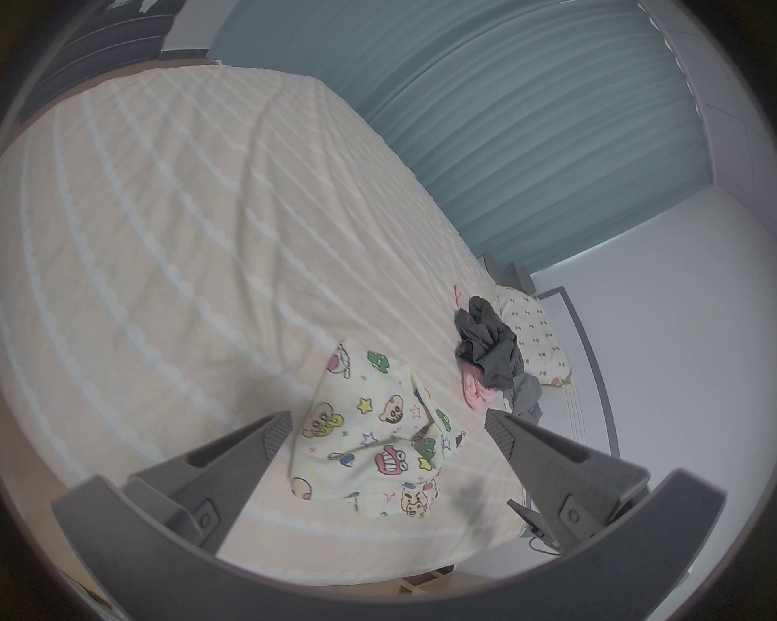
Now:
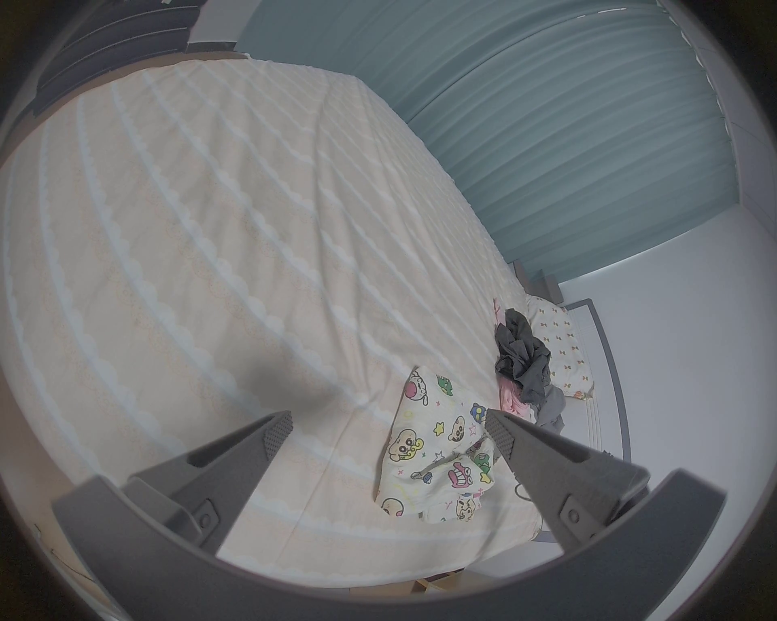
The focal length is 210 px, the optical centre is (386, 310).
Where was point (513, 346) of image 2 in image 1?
[474, 330]
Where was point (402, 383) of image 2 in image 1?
[326, 356]
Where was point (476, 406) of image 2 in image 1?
[420, 387]
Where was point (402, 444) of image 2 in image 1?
[316, 419]
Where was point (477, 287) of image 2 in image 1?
[433, 272]
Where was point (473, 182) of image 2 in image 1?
[437, 176]
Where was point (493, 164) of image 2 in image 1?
[455, 158]
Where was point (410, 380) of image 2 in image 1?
[335, 353]
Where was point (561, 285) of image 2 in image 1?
[533, 276]
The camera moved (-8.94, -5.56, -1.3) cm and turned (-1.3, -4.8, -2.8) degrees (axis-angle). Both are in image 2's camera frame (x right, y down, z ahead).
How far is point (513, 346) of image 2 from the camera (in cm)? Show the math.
Match in image 1: (474, 330)
Lens distortion: too large to triangulate
Estimated depth ≈ 61.3 cm
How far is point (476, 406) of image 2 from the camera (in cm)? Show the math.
Match in image 1: (420, 387)
Lens distortion: too large to triangulate
Estimated depth ≈ 39.4 cm
